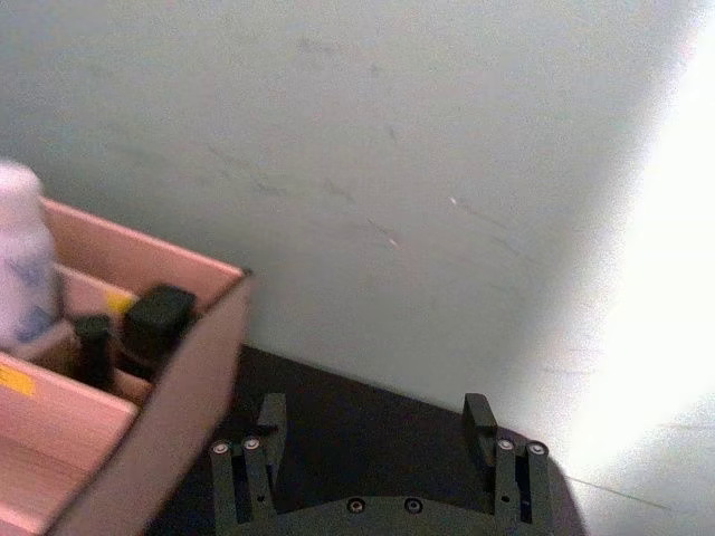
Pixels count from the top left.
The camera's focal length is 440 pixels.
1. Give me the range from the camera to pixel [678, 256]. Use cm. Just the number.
36.0
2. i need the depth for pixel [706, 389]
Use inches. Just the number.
16.1
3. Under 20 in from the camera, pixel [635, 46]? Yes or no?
yes
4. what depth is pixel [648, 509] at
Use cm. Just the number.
48.0
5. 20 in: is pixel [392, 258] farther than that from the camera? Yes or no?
no
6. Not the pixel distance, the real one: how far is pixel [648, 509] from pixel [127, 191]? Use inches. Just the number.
25.1
